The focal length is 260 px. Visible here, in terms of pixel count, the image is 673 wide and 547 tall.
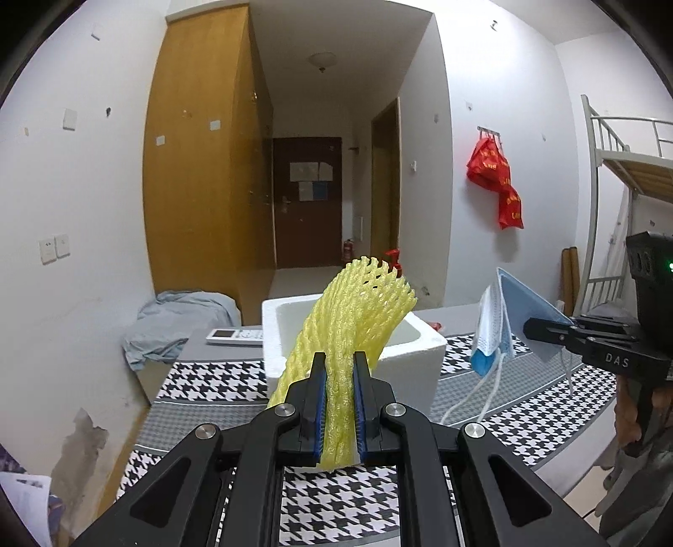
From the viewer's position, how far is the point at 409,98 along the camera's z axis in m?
1.624

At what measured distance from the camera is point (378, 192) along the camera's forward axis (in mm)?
2793

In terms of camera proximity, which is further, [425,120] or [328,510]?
[425,120]

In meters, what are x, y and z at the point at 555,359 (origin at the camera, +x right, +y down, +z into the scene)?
(0.492, 0.152, 0.421)

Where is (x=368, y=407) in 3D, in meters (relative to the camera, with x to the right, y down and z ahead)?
(0.010, 0.038, 0.080)

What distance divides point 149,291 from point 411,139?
2.178 m

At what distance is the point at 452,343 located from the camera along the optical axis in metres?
0.529

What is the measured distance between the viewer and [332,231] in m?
3.974

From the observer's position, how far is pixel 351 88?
2.602 m

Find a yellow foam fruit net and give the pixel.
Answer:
[358, 312]

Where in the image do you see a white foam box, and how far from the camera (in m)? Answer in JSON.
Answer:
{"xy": [421, 341], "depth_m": 0.241}

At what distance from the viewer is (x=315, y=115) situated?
3.299 m

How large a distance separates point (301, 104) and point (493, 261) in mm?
3539

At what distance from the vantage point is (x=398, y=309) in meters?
0.140

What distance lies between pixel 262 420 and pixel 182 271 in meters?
1.592

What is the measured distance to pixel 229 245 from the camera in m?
1.370

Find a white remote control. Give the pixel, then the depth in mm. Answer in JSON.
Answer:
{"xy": [236, 335], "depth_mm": 543}

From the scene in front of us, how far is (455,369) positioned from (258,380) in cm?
36.5

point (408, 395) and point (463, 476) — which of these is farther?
point (408, 395)
